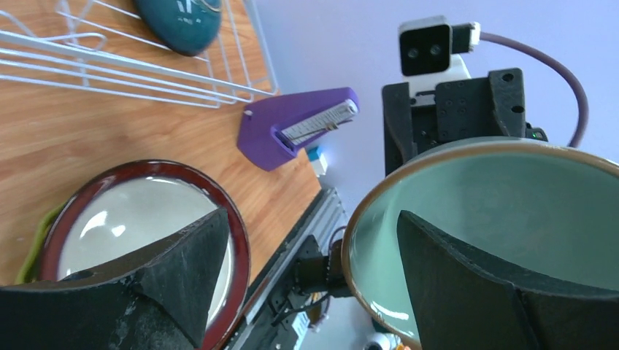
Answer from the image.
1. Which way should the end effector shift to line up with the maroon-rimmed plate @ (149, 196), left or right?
Left.
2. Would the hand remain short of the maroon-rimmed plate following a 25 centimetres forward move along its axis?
Nope.
